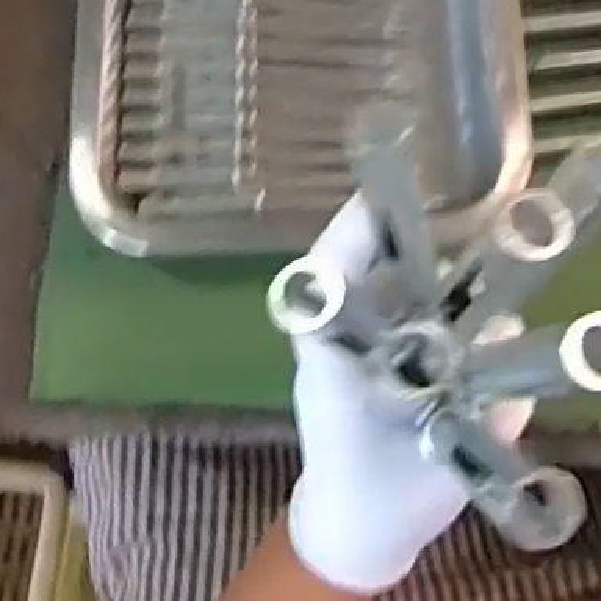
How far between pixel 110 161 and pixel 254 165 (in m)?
0.061

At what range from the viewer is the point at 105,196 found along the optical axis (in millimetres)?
384

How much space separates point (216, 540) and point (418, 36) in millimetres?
281

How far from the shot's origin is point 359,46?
0.417 meters

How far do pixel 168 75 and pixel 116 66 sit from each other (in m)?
0.023

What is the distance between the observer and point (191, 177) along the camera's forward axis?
1.277ft

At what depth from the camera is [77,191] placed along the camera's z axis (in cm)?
38.2

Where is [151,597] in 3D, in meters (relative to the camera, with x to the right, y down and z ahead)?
(-0.079, 0.156, 0.505)

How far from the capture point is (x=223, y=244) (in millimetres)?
388

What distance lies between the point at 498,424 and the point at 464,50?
0.613 ft

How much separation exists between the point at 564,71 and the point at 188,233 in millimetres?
187

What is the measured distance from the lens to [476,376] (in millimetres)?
295

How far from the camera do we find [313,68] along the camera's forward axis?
416 millimetres

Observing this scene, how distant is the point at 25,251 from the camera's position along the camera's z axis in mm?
415

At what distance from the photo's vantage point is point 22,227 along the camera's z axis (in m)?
0.417

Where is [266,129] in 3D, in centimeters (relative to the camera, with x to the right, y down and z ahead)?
(-1.5, -7.6, 40.3)

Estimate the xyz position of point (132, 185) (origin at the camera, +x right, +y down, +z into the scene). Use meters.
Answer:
(-0.070, -0.049, 0.386)

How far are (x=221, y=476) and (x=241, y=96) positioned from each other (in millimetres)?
211
